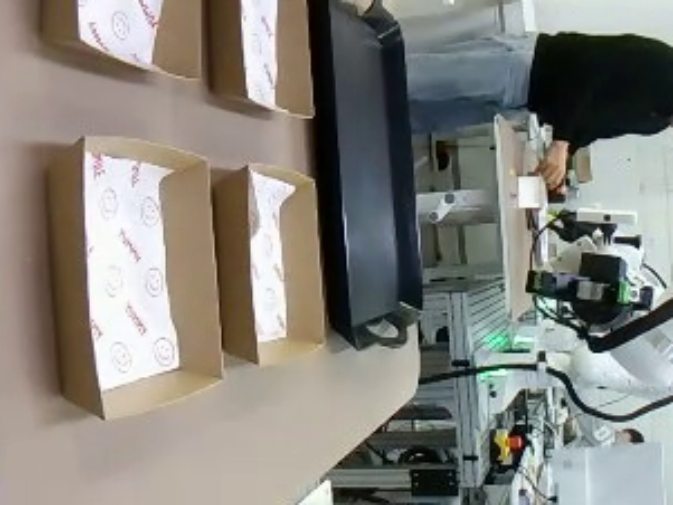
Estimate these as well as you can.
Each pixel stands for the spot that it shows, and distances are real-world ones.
The distance separating the spot at pixel (372, 139) and the spot at pixel (490, 421) is roughly 1918 mm.
The picture puts the spot at pixel (130, 188) at a depth of 482 mm.
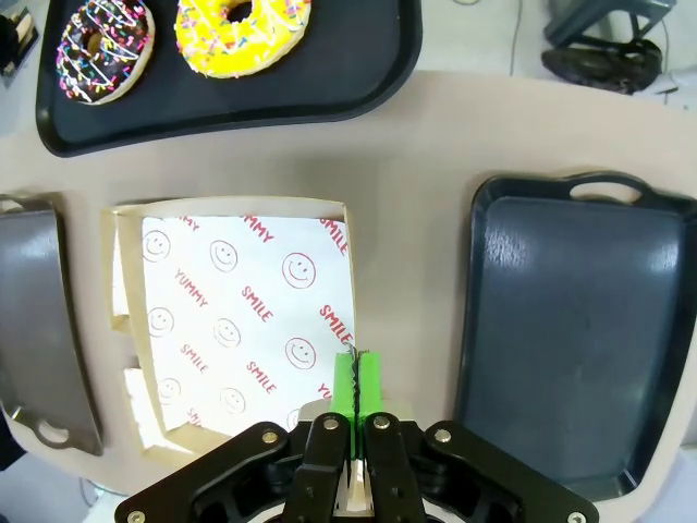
The distance separating the spot at pixel (400, 226) and the spot at pixel (37, 360) is roughly 588 mm.
The picture puts the spot at pixel (21, 184) at a depth of 423 mm.
